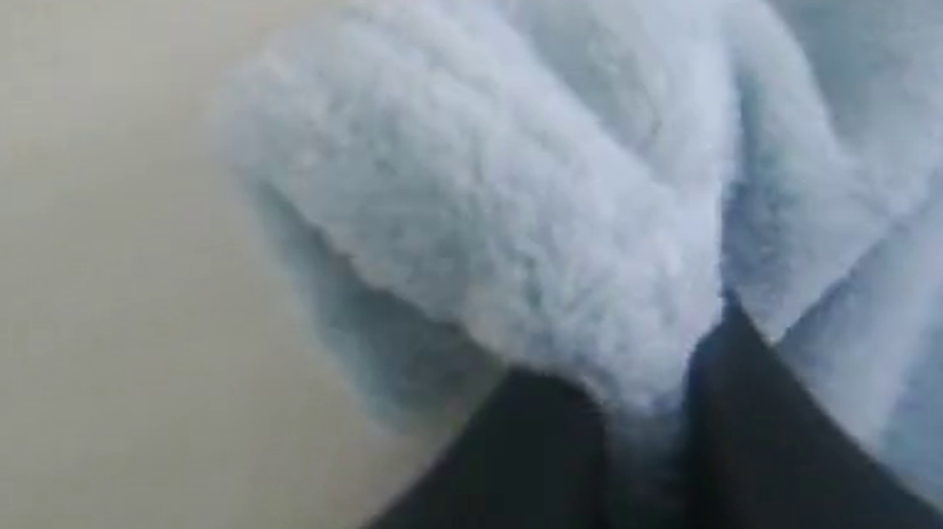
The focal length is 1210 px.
in-plane offset from the gripper axis to the towel at 523,188 - Left: 1.2 cm, up: 2.5 cm.
